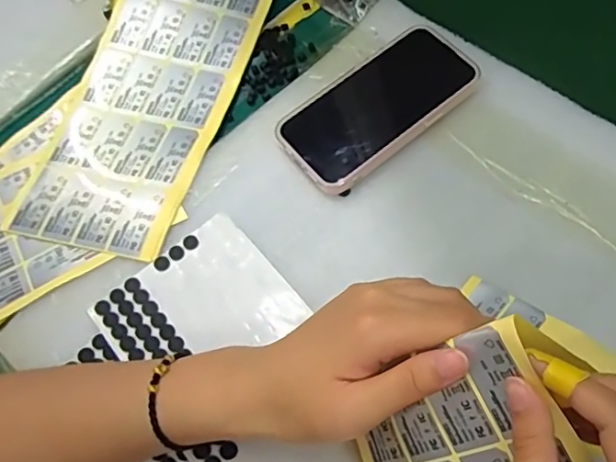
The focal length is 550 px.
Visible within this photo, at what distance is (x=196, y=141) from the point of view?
1.451ft

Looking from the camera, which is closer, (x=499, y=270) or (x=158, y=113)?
(x=499, y=270)

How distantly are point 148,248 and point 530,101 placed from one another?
0.955 feet

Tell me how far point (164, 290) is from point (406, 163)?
0.187 m

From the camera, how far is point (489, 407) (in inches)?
9.28

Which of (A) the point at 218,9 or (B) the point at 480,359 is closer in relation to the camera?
(B) the point at 480,359

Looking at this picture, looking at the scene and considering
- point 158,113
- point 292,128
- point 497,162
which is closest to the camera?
point 497,162

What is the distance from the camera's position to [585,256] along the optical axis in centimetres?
33.7

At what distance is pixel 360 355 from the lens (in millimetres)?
248

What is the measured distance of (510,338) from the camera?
0.221 metres

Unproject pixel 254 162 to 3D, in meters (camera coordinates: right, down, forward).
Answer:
(-0.035, -0.049, 0.420)

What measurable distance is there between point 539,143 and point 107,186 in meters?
0.315

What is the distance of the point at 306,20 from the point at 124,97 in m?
0.161

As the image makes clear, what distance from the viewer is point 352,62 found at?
0.439 metres

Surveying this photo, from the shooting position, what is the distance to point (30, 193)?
45.3 centimetres

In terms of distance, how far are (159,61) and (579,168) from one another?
0.340 meters

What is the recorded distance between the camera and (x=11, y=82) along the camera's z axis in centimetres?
50.5

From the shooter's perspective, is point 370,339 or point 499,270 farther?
point 499,270

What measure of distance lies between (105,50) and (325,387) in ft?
1.207

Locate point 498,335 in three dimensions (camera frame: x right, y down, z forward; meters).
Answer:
(0.082, 0.045, 0.223)

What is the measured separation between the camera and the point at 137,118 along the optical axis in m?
0.468

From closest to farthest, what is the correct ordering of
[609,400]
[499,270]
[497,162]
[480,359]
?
[609,400], [480,359], [499,270], [497,162]

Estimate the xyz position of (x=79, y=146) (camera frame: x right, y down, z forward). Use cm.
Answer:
(-16.6, -6.2, 46.5)
